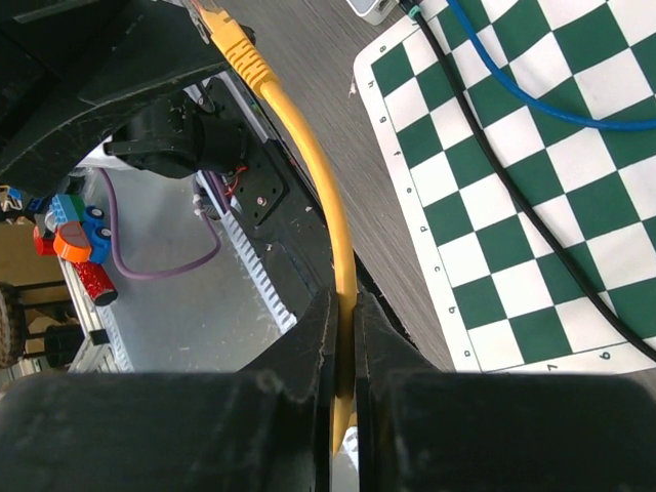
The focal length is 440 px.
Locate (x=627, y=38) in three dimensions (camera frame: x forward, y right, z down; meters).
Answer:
(0.281, 0.201, -0.139)

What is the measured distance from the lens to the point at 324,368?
0.269 ft

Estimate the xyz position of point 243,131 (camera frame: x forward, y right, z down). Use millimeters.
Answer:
(525, -98, -133)

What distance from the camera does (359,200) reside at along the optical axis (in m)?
0.435

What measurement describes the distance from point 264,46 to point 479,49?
27.6 cm

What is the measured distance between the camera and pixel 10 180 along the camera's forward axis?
0.191 m

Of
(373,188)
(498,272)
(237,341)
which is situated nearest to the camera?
(498,272)

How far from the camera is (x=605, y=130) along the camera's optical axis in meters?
0.291

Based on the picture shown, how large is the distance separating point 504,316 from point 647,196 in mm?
130

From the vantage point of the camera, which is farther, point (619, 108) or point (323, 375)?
point (619, 108)

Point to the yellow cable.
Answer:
(315, 174)

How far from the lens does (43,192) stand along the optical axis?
0.205m

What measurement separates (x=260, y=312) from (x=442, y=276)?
0.789 feet

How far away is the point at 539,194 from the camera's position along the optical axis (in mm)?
321

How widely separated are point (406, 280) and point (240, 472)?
37.8cm

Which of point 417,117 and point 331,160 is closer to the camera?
point 417,117

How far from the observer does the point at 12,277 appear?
231.1 cm

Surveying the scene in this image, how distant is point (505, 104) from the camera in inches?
13.24
